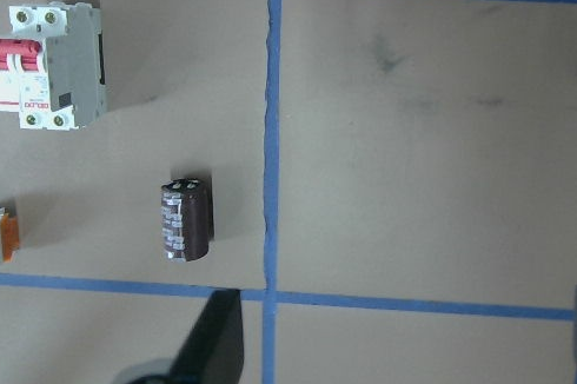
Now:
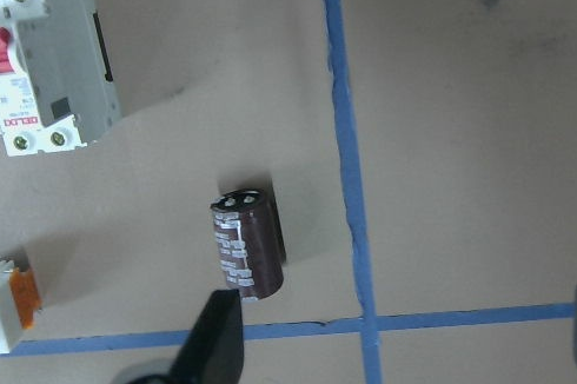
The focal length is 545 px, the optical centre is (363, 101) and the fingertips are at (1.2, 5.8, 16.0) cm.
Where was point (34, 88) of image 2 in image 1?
[50, 84]
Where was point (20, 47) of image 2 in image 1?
[45, 55]
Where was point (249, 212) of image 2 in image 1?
[189, 195]
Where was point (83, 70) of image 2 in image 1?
[85, 74]
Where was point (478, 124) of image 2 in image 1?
[369, 155]
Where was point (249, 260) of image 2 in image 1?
[184, 230]
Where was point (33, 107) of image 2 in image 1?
[47, 97]
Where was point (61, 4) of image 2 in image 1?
[78, 26]
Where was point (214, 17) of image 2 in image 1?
[187, 49]
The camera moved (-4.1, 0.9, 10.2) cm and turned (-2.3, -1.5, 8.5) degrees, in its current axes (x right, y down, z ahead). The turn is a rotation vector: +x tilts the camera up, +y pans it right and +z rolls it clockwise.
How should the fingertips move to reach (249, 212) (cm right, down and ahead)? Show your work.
Same point in image 1: (189, 195)
Lens distortion: small
Without the rotation = (189, 195) rotated by (2.3, 1.5, -8.5) degrees = (220, 195)
Shift in x = 220 - 249 = -29 px
Pixels from centre = 220 - 363 = -143 px
Depth = (focal length × move right - pixels from centre × move ahead) / shift = (545 × (-4.1) - (-143) × 10.2) / (-29) = (-2234.5 - (-1458.6)) / (-29) = -775.9 / (-29) = 26.8 cm
Right of the camera = (x - centre x) × depth / focal length = (249 - 363) × 26.8 / 545 = -5.6 cm
Down from the camera = (y - centre y) × depth / focal length = (212 - 101) × 26.8 / 545 = 5.5 cm
From the fingertips = (right, down, depth) - fingertips = (-5.6, 5.5, 26.8) - (1.2, 5.8, 16.0) = (-6.8, -0.3, 10.8) cm
Would closing now pinch that exact spot? no
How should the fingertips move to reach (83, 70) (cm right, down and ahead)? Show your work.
Same point in image 1: (85, 74)
Lens distortion: small
Without the rotation = (85, 74) rotated by (2.3, 1.5, -8.5) degrees = (100, 93)
Shift in y = 93 - 70 = 23 px
Pixels from centre = 93 - 101 = -8 px
Depth = (focal length × move down - pixels from centre × move ahead) / shift = (545 × 0.9 - (-8) × 10.2) / 23 = (490.5 - (-81.6)) / 23 = 572.1 / 23 = 24.9 cm
Right of the camera = (x - centre x) × depth / focal length = (83 - 363) × 24.9 / 545 = -12.8 cm
Down from the camera = (y - centre y) × depth / focal length = (70 - 101) × 24.9 / 545 = -1.4 cm
From the fingertips = (right, down, depth) - fingertips = (-12.8, -1.4, 24.9) - (1.2, 5.8, 16.0) = (-14.0, -7.2, 8.9) cm
Would closing now pinch that exact spot? no
